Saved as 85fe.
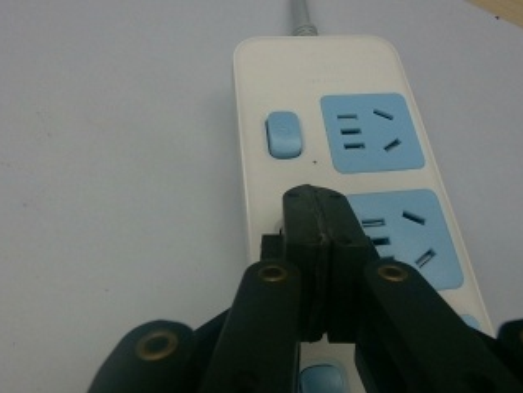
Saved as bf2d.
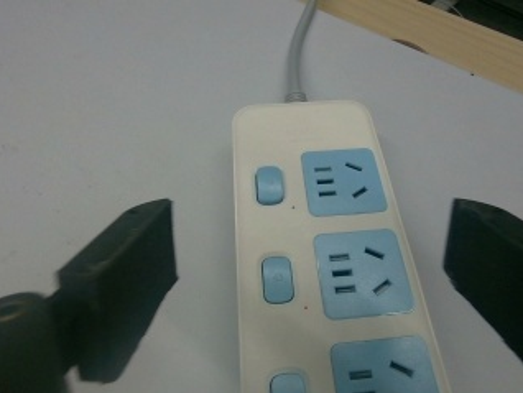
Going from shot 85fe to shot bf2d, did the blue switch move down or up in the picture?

Down

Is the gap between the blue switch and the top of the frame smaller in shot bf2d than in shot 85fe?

No

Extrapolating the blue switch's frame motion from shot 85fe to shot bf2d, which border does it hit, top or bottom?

Bottom

